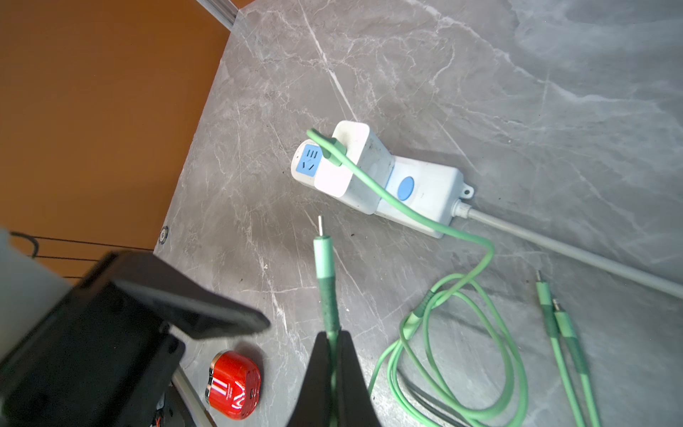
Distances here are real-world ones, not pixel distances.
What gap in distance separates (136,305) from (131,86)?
0.598m

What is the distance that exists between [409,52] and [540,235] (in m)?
0.219

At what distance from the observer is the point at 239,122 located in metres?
0.462

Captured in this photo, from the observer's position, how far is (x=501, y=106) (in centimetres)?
20.2

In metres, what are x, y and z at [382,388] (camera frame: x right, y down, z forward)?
(0.041, 0.142, 0.203)

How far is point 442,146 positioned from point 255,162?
0.958 feet

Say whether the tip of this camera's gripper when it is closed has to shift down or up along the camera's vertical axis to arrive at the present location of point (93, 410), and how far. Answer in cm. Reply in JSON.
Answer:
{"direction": "down", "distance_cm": 3.8}

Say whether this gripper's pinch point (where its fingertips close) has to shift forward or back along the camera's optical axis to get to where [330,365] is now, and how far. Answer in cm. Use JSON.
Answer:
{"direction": "back", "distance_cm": 1.7}

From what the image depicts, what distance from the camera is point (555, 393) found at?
0.146m

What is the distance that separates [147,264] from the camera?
0.414 ft

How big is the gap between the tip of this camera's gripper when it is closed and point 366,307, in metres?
0.142

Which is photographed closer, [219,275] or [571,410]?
[571,410]

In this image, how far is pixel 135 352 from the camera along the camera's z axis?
0.132 metres

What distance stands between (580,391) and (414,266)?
0.115m

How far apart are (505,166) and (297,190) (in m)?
0.227

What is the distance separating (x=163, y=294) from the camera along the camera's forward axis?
116mm

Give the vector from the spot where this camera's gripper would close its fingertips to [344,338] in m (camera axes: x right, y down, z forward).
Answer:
(0.003, -0.007, -0.009)

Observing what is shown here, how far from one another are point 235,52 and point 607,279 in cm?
68.4

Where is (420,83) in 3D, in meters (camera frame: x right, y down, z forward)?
(0.091, -0.123, 0.252)

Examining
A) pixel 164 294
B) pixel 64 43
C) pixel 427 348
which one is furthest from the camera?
pixel 64 43

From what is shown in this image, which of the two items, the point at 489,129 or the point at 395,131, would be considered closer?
the point at 489,129

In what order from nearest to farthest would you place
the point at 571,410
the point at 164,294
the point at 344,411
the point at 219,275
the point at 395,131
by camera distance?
the point at 344,411 → the point at 164,294 → the point at 571,410 → the point at 395,131 → the point at 219,275

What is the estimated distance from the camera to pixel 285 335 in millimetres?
276

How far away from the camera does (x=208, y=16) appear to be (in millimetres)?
620

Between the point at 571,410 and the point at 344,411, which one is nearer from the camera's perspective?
the point at 344,411

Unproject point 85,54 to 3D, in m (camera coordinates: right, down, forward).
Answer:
(-0.486, -0.280, 0.467)

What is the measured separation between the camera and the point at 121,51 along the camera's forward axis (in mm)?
505
